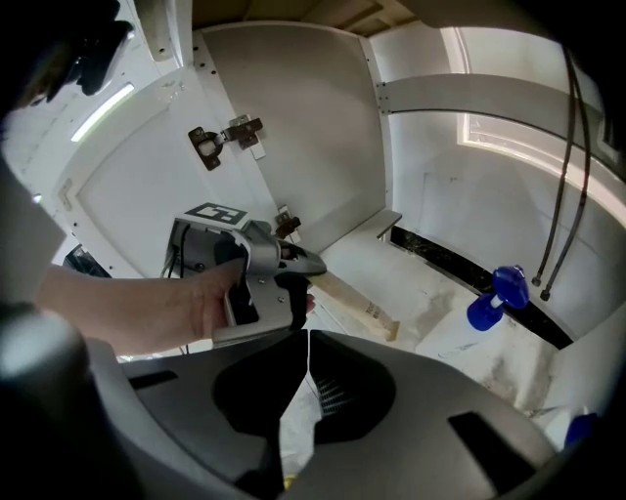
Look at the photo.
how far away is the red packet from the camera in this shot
I don't see a red packet.
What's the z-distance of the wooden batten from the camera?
19.6 cm
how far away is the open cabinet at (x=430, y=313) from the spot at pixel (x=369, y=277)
13.5 cm
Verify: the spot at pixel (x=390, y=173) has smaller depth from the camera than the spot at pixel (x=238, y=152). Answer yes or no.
no
